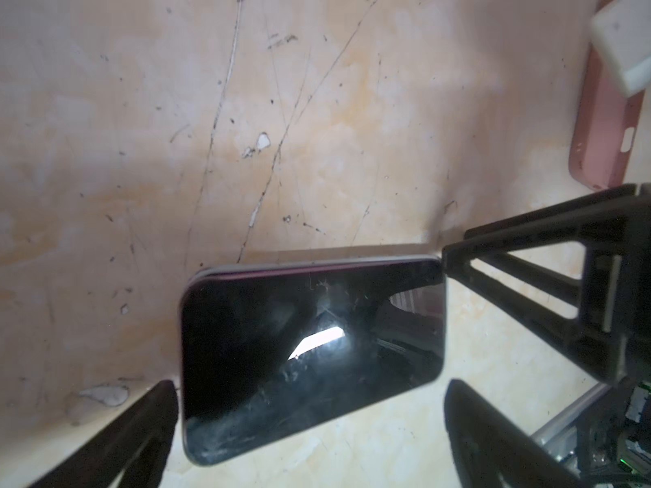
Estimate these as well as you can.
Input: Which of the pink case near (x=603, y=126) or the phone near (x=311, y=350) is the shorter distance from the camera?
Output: phone
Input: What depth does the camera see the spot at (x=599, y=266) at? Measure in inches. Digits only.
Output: 4.2
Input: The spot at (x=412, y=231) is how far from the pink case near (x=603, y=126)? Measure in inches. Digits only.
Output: 8.7
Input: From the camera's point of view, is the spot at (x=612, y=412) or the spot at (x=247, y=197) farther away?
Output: spot at (x=612, y=412)
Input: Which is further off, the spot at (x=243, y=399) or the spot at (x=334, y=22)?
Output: spot at (x=334, y=22)
